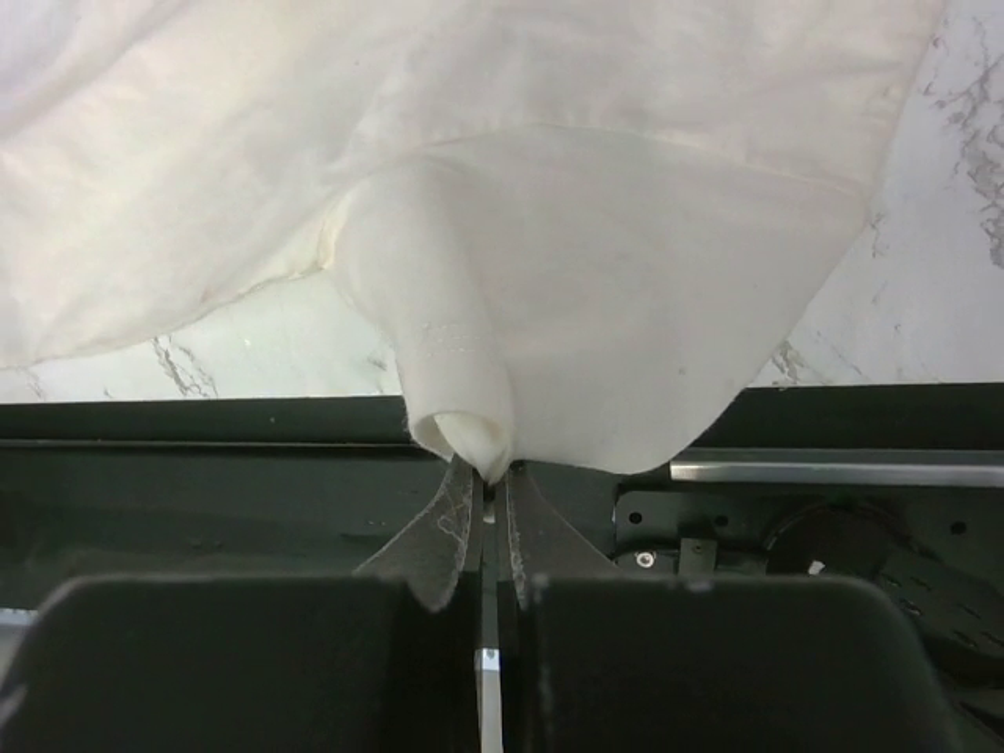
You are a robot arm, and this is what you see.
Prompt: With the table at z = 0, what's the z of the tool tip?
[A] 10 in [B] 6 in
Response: B

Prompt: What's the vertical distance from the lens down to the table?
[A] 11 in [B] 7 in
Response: A

